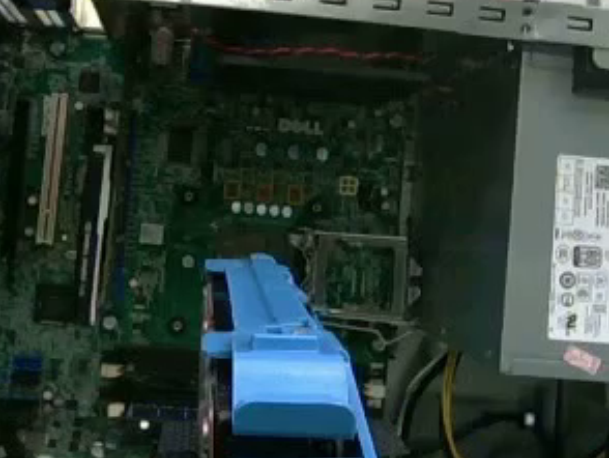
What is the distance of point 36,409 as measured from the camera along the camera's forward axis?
46.0cm

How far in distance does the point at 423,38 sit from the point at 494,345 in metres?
0.13

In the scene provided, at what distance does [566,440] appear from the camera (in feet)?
1.66

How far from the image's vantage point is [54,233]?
460 millimetres

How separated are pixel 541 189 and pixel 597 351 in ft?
0.23

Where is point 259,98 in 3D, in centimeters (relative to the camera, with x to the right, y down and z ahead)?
(-2.6, -7.6, 47.5)

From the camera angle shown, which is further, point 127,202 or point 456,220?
point 127,202

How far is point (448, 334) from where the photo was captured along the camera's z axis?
0.42 m

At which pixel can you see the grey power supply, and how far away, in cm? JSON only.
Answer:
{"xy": [597, 239], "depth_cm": 36.2}

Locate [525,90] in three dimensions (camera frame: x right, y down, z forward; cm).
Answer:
(9.3, -5.9, 35.5)

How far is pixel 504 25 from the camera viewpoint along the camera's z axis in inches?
13.35

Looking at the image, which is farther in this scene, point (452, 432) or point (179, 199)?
point (452, 432)

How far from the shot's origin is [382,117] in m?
0.49

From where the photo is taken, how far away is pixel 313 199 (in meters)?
0.48

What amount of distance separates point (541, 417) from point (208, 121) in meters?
0.27

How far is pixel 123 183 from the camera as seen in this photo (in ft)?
1.49

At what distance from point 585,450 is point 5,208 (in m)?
0.35
